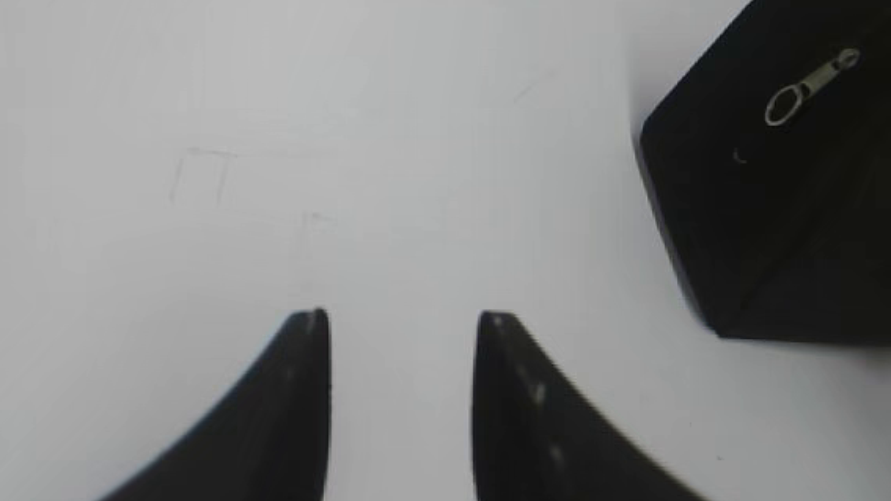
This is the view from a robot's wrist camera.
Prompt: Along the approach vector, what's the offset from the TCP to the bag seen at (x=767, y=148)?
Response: 0.261 m

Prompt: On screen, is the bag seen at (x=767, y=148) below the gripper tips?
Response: no

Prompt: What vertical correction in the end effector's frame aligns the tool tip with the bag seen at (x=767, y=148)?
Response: 0.055 m down

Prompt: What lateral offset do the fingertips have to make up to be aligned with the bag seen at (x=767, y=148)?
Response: 0.181 m to the right

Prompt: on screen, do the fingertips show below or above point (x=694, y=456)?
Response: above

